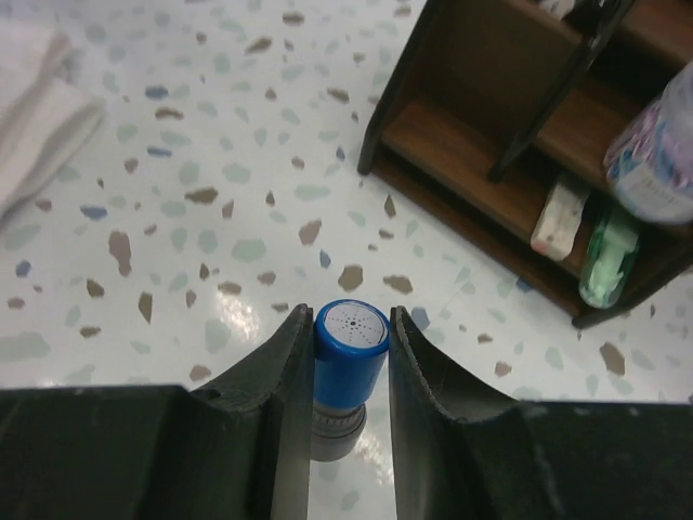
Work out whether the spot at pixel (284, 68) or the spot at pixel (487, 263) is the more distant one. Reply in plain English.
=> The spot at pixel (284, 68), by depth.
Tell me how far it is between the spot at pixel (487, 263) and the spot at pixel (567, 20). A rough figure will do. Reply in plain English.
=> Roughly 6 in in a straight line.
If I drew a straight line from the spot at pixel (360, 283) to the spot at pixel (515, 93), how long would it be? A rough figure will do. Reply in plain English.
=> Roughly 6 in in a straight line.
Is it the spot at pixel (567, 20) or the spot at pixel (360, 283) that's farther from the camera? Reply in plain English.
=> The farther one is the spot at pixel (360, 283).
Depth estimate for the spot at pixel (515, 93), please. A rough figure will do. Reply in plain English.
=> Around 9 in.
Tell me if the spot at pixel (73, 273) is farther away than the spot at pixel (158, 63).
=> No.
